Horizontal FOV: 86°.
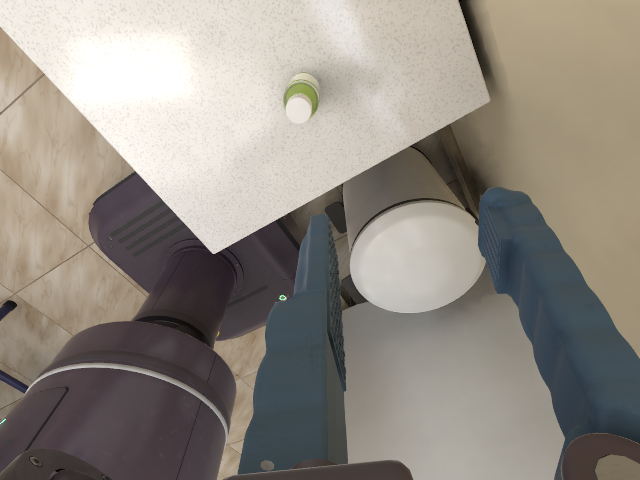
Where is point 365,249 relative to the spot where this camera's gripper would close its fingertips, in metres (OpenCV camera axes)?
(0.071, 0.017, 0.401)

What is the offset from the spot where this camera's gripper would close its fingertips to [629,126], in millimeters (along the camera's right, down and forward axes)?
(192, -73, 21)

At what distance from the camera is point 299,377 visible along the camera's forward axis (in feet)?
0.33

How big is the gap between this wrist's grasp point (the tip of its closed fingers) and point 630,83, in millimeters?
199

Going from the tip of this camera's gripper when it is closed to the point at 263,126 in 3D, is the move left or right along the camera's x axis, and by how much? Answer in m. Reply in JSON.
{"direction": "left", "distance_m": 0.075}

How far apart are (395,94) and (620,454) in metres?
0.38

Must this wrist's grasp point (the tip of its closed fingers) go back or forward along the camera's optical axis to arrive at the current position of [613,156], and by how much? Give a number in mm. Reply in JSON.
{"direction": "forward", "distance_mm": 52}

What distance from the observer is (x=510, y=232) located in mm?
148

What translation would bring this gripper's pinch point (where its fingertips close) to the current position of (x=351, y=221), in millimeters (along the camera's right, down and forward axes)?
(56, -37, 498)

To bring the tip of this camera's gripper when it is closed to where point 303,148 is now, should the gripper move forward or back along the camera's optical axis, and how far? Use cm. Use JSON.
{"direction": "forward", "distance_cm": 21.6}

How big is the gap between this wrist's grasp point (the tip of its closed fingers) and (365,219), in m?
0.43

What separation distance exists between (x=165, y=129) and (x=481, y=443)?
2.145ft

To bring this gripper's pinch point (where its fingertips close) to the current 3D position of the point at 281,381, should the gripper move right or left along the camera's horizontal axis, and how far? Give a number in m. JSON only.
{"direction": "left", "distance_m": 0.020}

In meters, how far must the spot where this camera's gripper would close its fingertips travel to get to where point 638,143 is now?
0.21

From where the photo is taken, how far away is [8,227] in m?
1.02

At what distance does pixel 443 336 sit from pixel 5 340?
5.022ft

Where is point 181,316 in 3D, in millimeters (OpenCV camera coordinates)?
(-249, 138, 622)

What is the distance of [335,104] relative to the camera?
0.39 metres

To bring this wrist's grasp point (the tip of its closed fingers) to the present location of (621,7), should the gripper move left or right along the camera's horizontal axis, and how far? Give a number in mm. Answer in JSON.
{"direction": "right", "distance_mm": 153}

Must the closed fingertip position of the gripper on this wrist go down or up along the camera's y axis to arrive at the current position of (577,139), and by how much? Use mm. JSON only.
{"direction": "up", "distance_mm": 84}
